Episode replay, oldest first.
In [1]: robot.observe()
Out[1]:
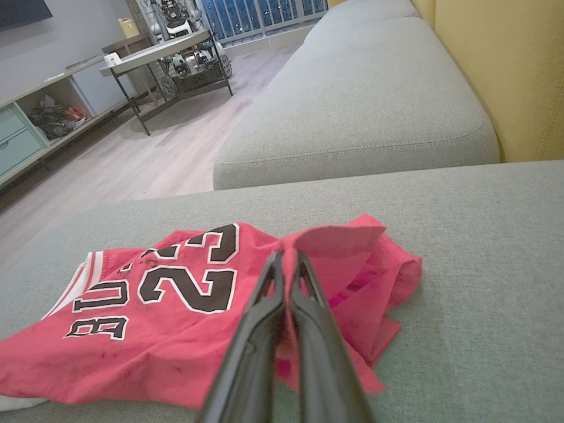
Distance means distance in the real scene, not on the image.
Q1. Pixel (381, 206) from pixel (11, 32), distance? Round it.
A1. About 269 cm apart.

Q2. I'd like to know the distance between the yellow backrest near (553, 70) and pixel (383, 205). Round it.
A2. roughly 28 cm

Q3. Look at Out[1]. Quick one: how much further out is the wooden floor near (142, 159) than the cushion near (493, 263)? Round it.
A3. The wooden floor near (142, 159) sits 142 cm further back.

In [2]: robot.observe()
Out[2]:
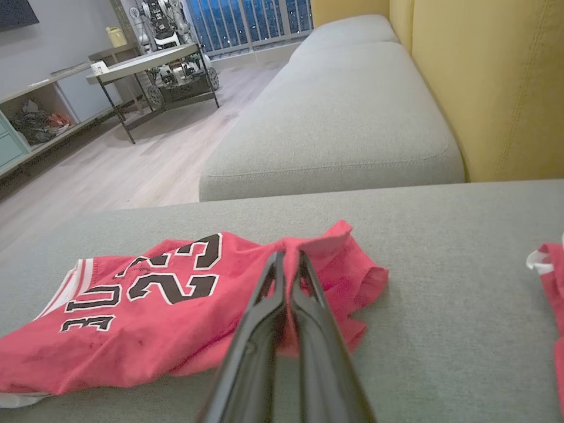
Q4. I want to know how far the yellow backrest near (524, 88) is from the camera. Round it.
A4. Somewhere near 37 cm.

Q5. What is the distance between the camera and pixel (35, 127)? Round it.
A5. Roughly 198 cm from the viewpoint.

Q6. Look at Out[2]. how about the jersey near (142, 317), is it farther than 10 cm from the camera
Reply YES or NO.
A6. YES.

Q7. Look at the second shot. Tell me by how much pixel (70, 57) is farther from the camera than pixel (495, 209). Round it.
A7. Depth difference is 196 cm.

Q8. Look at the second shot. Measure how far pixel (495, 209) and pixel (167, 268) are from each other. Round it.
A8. Best guess: 35 cm.

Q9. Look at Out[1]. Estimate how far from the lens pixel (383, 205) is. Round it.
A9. Roughly 31 cm from the viewpoint.

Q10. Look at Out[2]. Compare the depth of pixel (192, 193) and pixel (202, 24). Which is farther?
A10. That's pixel (202, 24).

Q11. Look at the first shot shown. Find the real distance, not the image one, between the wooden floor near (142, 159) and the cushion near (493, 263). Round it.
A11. About 174 cm.

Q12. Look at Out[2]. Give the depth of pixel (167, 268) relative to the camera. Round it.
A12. It's about 28 cm away.

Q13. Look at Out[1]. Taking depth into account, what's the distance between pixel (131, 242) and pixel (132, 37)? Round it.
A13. Roughly 271 cm.

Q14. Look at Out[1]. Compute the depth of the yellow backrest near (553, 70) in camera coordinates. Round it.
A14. Estimated at 34 cm.

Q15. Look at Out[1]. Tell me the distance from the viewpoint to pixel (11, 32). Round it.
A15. Its depth is about 182 cm.

